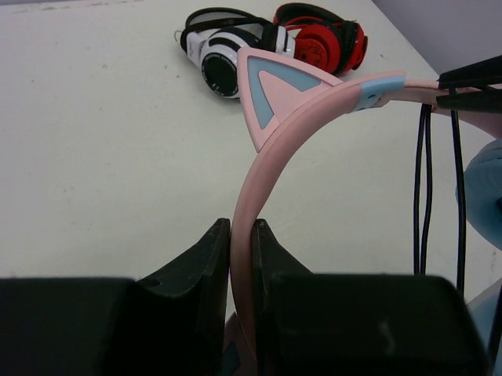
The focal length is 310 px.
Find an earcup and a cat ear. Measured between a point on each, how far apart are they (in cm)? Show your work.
Earcup: pixel (319, 39), depth ≈ 48.7 cm
Cat ear: pixel (278, 84), depth ≈ 14.6 cm
Offset in the image plane ≈ 21.5 cm
Depth offset = 48.7 − 14.6 = 34.1 cm
Distance = √(offset in the image plane² + depth offset²) = √(21.5² + 34.1²) = 40.3 cm
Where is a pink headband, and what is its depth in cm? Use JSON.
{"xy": [290, 98], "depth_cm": 14.5}
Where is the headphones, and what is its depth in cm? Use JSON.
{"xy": [213, 54], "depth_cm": 41.5}
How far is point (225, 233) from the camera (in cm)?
12.4
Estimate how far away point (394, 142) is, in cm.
52.4
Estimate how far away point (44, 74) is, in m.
0.430
